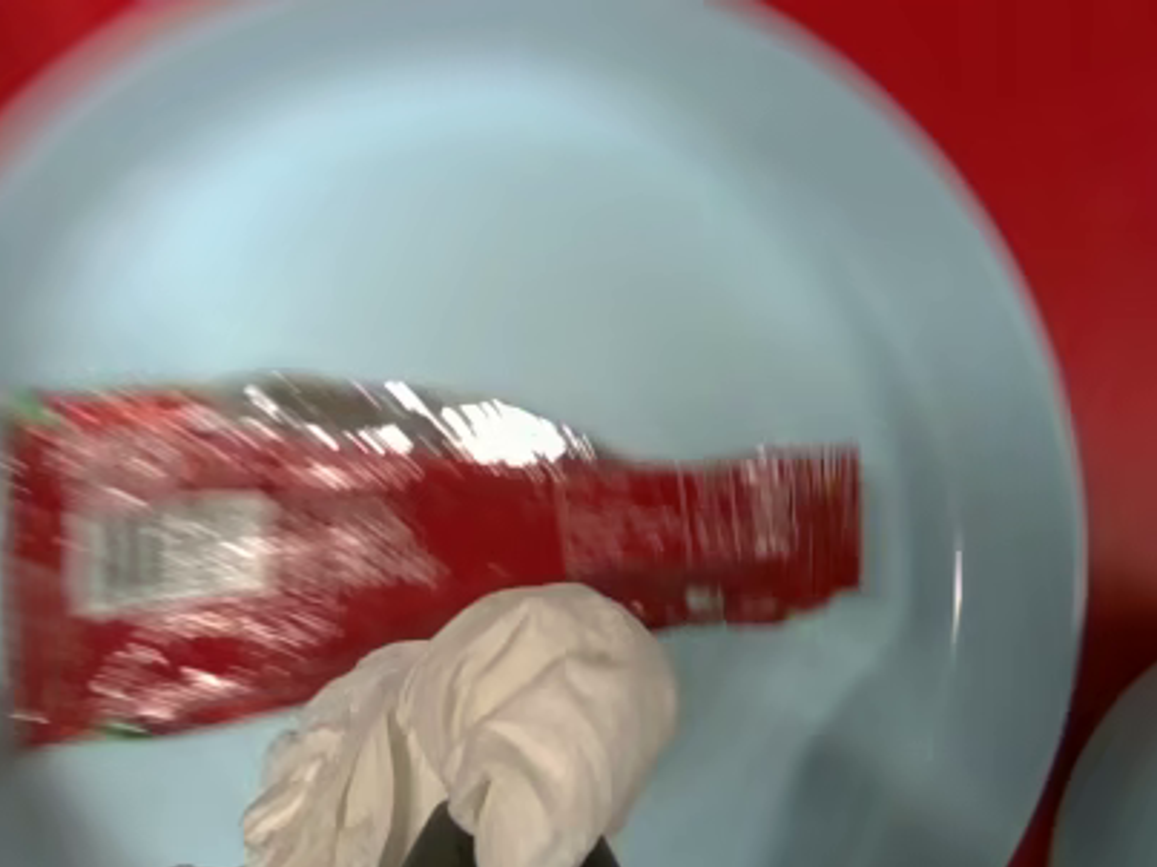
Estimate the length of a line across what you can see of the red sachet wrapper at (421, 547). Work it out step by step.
True size ≈ 13.7 cm
Edges: (4, 571), (858, 523)
Size in the image = √((858 − 4)² + (571 − 523)²) = 855 px
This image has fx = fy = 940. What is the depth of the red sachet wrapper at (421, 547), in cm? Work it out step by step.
Depth = focal length × true size / size in the image = 940 × 13.7 / 855 = 15.1 cm
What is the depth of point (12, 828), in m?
0.141
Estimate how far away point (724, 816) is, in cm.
15.3
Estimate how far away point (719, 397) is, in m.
0.155
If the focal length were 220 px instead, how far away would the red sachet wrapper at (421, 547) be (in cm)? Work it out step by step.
Depth = focal length × true size / size in the image = 220 × 13.7 / 855 = 3.5 cm
